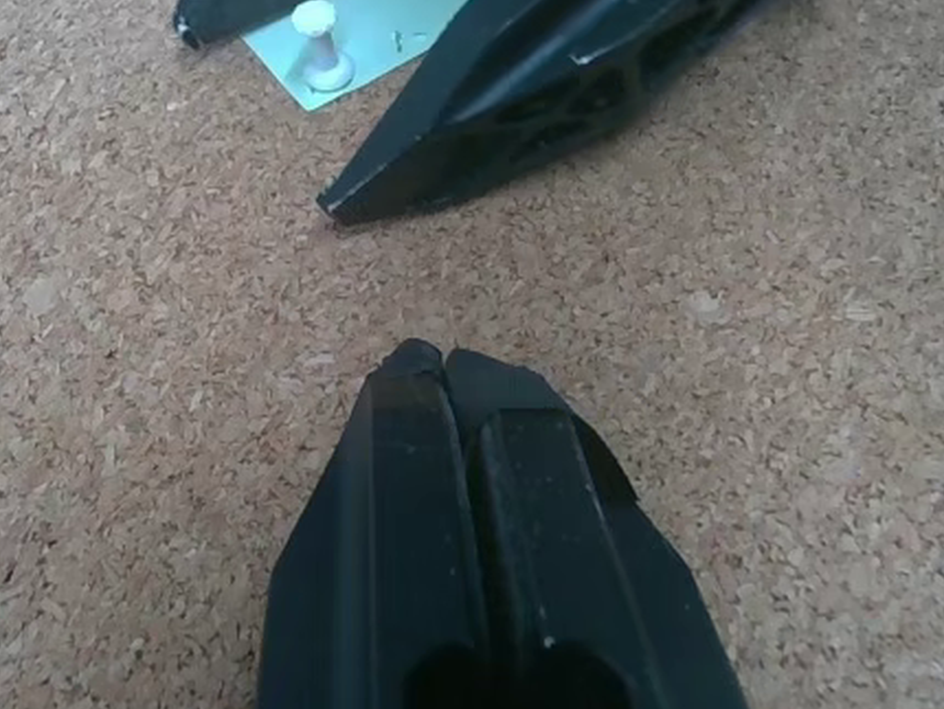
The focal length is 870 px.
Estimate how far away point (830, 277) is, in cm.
11.0
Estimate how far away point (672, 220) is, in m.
0.116
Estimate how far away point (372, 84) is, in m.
0.133
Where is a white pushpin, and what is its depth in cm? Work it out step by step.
Pixel: (328, 71)
Opposite edges: (313, 0), (332, 90)
Apparent size = sqrt((332 - 313)^2 + (90 - 0)^2) = 92 px
Real size: about 1.4 cm
Depth = focal length * real size / apparent size = 870 * 1.4 / 92 = 13.2 cm
